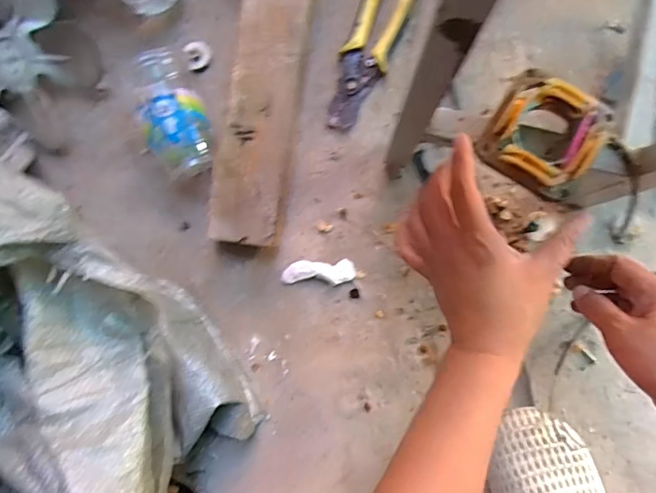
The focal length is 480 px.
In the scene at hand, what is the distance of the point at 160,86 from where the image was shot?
1.518 feet

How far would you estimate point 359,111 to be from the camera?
1.691ft

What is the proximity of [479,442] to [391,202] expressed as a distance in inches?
10.84

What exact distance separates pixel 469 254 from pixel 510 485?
0.262 metres

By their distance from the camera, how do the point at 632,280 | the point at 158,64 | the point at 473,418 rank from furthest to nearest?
the point at 158,64 > the point at 632,280 > the point at 473,418

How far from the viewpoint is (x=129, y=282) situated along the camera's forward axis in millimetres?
370

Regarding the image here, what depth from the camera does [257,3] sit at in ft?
1.572

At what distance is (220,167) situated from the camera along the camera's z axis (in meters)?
0.482

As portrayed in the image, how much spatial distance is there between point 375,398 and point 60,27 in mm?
504

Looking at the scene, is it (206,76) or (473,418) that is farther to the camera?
(206,76)

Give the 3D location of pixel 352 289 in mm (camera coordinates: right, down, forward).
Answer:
(26, 46, 523)

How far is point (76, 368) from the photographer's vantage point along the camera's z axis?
15.12 inches

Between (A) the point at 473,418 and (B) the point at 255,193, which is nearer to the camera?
(A) the point at 473,418

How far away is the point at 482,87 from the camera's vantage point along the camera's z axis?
52.5 centimetres

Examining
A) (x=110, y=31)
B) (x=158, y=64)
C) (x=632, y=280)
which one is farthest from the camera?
(x=110, y=31)

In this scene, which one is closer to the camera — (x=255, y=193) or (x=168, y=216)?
(x=255, y=193)

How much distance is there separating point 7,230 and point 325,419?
34.9 centimetres

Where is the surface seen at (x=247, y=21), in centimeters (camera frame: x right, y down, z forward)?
(-8.0, -22.4, 48.0)

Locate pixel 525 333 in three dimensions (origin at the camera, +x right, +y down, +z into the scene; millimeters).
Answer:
(137, 60, 335)

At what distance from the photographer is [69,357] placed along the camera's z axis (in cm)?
38.4

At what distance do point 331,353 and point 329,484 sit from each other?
0.469 ft

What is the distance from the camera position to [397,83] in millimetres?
510

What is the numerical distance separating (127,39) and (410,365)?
471 mm
